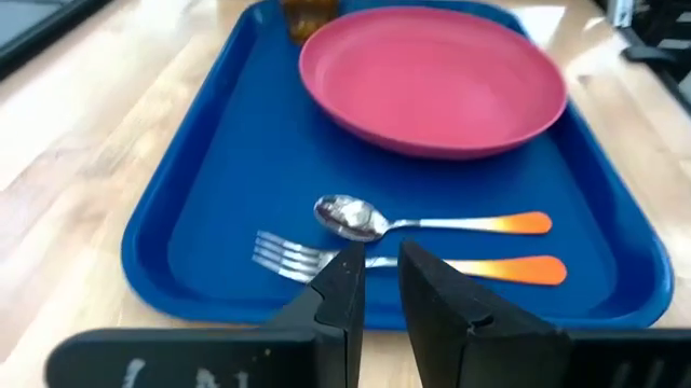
To center the gripper on the fork, go left or right?
Left.

what depth is the fork at
23.8 cm.

End effector frame, image vertical: up or down toward the fork?
Down.

please estimate depth for the spoon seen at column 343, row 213
24.5 cm.

